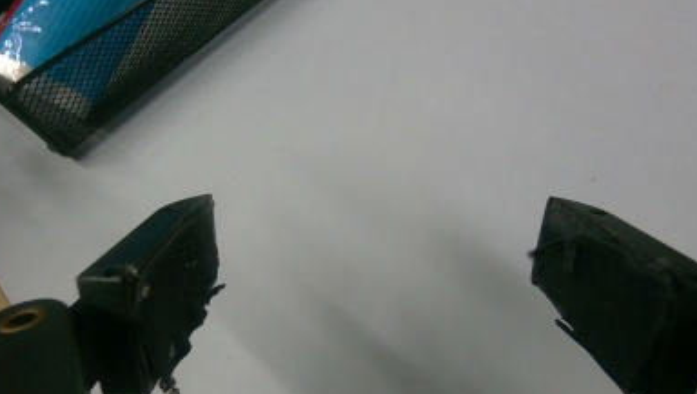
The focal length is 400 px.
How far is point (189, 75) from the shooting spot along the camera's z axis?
0.285 metres

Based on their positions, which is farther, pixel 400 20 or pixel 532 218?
pixel 400 20

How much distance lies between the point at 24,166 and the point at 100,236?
99 mm

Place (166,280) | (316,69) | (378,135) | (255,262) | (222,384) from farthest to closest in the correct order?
(316,69)
(378,135)
(255,262)
(222,384)
(166,280)

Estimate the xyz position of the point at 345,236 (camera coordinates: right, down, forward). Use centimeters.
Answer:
(-0.2, 2.0, 19.5)

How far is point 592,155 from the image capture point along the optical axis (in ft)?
0.665

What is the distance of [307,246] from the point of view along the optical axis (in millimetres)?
195

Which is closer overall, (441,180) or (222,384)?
(222,384)

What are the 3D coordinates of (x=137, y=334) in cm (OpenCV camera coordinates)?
(-3.5, 2.3, 6.3)

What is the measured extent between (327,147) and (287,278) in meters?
0.081

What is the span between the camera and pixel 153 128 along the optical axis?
10.18 inches

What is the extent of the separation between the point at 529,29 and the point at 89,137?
0.302 m

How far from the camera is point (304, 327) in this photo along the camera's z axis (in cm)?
17.3

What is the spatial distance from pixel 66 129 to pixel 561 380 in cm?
29.2

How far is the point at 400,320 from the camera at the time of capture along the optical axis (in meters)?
0.170

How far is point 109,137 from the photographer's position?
0.260 meters

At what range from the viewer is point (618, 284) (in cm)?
7.1

